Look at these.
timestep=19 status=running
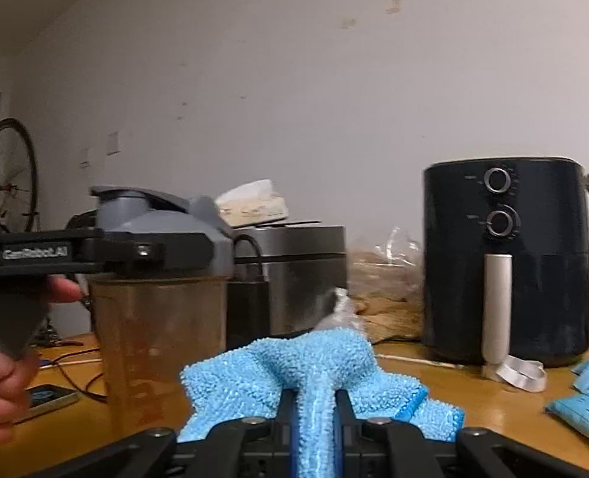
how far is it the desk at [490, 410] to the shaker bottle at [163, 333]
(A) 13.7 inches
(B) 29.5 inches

(A)

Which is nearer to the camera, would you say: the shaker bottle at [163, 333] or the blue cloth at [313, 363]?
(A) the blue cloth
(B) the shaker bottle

(A)

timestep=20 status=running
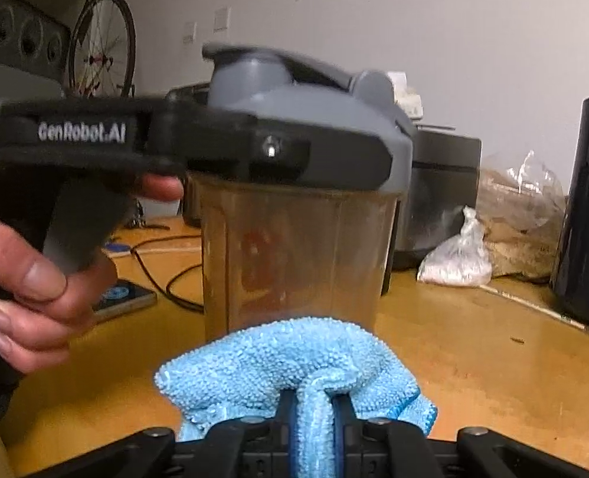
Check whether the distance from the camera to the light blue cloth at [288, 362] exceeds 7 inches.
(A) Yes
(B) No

(B)

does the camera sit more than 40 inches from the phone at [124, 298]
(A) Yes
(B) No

(B)

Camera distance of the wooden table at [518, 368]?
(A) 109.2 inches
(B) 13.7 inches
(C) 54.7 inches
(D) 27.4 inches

(B)

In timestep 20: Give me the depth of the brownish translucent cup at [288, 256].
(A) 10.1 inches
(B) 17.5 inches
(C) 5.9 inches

(C)

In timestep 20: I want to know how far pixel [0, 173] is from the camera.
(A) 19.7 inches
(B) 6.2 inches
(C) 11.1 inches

(B)

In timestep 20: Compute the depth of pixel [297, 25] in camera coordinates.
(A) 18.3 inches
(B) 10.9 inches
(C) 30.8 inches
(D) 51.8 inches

(D)

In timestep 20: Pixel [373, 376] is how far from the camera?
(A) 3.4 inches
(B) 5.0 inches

(B)

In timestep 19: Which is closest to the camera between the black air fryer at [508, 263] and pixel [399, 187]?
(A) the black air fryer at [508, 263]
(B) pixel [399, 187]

(A)

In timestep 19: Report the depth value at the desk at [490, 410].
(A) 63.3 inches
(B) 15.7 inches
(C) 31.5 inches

(B)

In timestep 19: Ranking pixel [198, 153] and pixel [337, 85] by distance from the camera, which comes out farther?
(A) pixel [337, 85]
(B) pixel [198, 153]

(B)

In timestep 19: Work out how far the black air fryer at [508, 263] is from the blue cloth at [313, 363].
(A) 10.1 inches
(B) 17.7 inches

(B)

